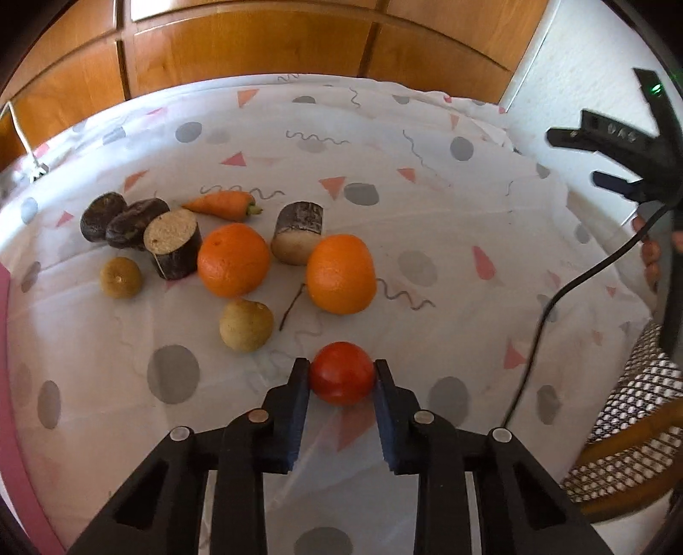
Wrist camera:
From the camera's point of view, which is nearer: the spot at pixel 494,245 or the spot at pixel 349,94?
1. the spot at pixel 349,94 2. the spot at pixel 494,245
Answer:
2
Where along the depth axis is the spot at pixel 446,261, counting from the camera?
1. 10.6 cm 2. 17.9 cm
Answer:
2
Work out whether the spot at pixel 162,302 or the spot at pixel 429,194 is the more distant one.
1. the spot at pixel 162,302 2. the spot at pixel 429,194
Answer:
2
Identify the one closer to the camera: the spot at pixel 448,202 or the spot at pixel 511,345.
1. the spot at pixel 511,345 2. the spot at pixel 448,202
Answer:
1
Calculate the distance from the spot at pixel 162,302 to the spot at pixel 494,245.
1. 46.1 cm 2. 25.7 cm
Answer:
2
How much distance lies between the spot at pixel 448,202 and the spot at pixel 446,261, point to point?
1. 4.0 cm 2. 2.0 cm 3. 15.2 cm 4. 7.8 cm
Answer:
4
